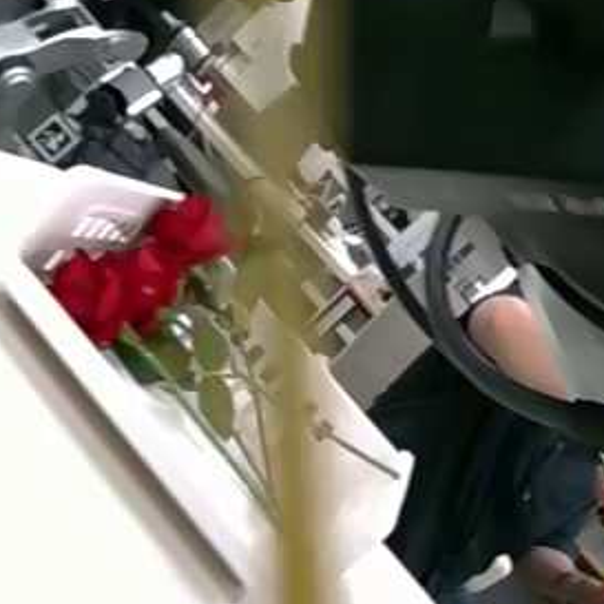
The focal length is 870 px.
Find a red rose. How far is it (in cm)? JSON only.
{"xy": [193, 228], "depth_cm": 82.3}
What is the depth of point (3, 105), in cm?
211.0
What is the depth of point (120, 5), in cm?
225.7
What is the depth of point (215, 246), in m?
0.84
